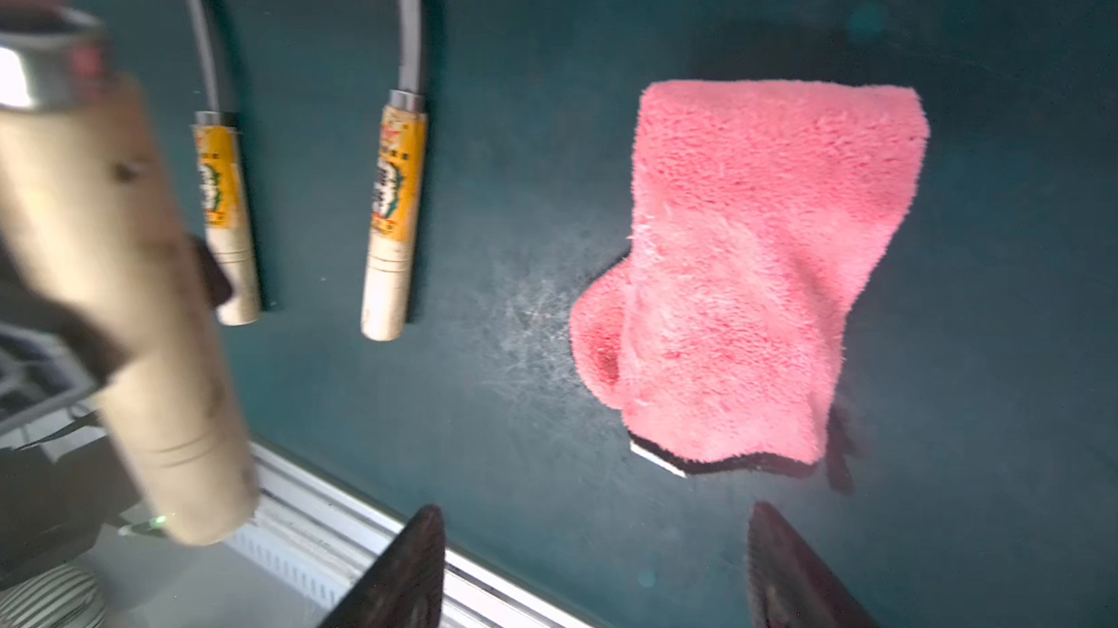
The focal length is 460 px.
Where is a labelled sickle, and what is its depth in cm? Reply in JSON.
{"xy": [394, 193], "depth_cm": 24.7}
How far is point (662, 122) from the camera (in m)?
0.152
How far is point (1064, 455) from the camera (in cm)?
18.3
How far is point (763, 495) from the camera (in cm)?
23.2
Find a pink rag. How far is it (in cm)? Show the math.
Position in the image: (753, 271)
Edge pixels: (672, 470), (799, 82)
Span in pixels = √((799 − 672)² + (470 − 82)²) = 408 px
True span ≈ 14.2 cm
Distance = focal length × true span ÷ span in pixels = 460 × 14.2 ÷ 408 = 16.0 cm
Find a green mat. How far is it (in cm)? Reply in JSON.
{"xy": [1051, 157], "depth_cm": 16.4}
